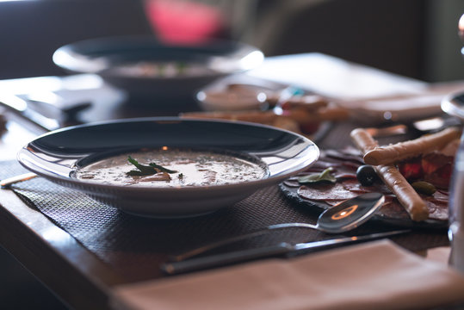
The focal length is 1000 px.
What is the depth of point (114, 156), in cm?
92.3
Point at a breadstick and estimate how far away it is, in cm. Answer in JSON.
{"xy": [411, 147], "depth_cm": 89.9}
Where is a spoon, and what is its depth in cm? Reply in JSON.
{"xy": [324, 222], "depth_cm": 81.1}
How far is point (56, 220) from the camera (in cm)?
83.4
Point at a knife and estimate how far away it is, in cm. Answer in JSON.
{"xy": [269, 252], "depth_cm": 75.4}
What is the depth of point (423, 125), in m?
1.139
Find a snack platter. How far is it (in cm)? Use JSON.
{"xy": [388, 178], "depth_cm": 86.5}
